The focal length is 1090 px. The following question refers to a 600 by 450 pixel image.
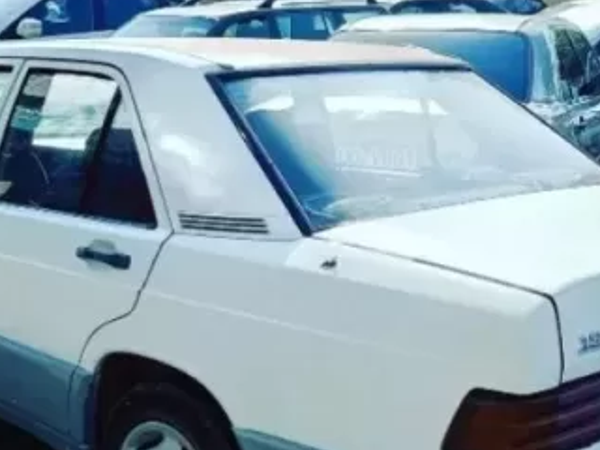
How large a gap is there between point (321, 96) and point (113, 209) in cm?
73

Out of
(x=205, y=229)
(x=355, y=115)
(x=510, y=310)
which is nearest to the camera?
(x=510, y=310)

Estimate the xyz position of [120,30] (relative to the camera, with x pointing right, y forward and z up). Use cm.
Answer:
(-190, 1160, 206)

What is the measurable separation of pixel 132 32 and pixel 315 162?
27.9ft

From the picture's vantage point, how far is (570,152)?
3833 mm

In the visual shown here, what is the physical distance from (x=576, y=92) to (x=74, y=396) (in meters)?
5.36

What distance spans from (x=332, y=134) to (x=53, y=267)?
37.8 inches

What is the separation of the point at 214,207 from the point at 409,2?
1185 cm

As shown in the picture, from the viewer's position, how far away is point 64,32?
41.3 ft

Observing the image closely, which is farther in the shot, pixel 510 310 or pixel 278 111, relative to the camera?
pixel 278 111

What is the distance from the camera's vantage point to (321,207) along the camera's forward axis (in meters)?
2.96

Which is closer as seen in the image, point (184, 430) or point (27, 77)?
point (184, 430)

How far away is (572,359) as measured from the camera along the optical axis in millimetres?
2451

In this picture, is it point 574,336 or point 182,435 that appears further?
point 182,435

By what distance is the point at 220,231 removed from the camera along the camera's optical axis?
2943mm

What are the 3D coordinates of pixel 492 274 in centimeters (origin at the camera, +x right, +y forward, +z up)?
(44, 252, -11)

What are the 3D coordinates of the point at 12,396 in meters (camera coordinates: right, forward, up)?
(-0.98, 3.68, -0.59)

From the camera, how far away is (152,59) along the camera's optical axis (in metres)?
3.37

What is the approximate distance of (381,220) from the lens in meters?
2.94

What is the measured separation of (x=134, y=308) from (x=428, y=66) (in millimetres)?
1483

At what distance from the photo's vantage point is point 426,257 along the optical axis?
8.63ft

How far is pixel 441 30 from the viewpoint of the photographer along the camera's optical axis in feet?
25.7

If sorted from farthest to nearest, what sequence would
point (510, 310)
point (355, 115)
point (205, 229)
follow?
point (355, 115), point (205, 229), point (510, 310)
